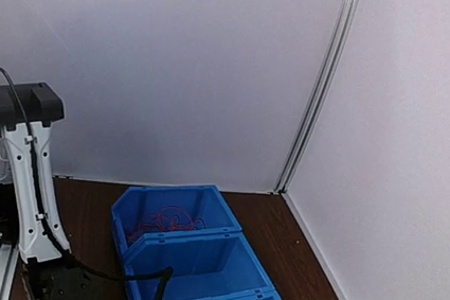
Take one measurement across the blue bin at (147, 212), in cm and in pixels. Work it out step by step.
Physical span ≈ 24.8 cm
Edges: (112, 228), (224, 199)
Span in pixels = √((224 - 112)² + (228 - 199)²) = 116 px
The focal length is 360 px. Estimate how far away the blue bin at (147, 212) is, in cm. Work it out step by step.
Distance from the camera = focal length · physical span / span in pixels = 360 · 24.8 / 116 = 77.0 cm
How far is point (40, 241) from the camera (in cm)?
41.3
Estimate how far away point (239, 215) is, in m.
0.927
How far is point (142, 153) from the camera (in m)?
0.981
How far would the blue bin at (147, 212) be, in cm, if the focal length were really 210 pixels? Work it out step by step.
Distance from the camera = focal length · physical span / span in pixels = 210 · 24.8 / 116 = 44.9 cm
